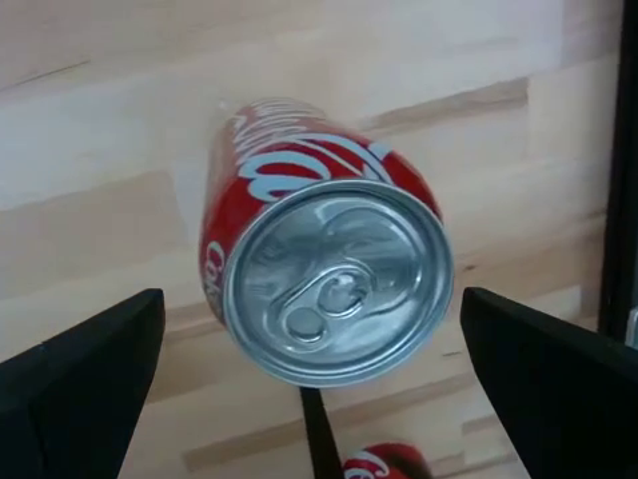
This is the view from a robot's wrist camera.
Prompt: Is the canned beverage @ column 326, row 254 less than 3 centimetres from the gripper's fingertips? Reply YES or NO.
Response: YES.

